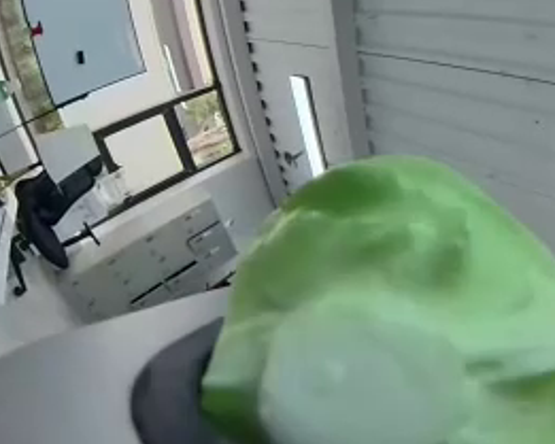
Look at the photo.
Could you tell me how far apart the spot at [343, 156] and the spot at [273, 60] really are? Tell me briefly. I'd say 1.31 metres.
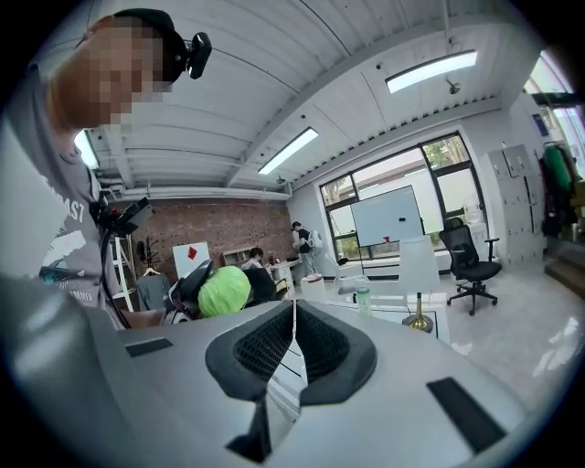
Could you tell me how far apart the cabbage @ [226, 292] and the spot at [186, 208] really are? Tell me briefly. I'd say 3.04 metres.
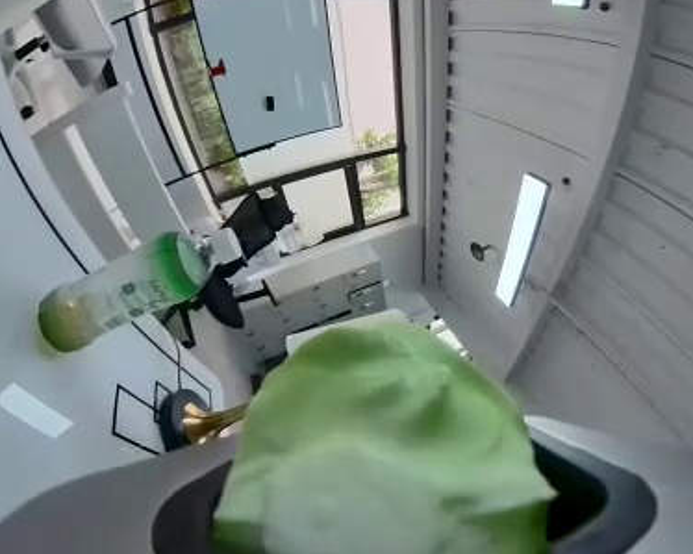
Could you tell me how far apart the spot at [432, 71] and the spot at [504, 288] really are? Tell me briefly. I'd say 2.23 metres.
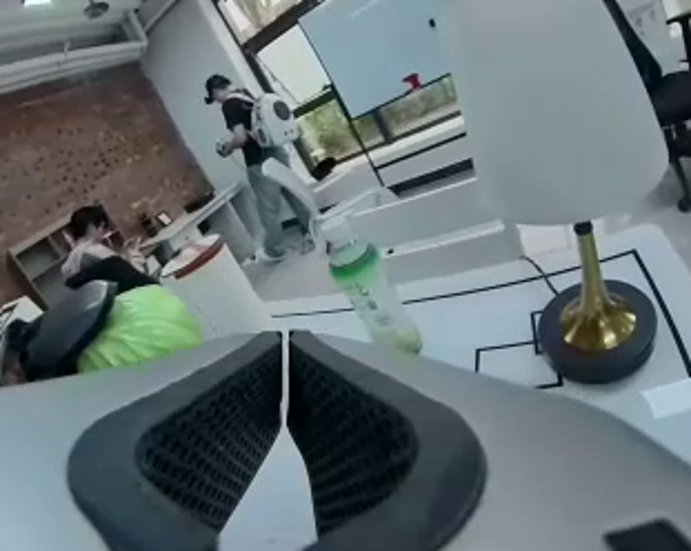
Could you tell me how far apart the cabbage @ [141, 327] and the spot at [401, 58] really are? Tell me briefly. I'd say 2.44 metres.
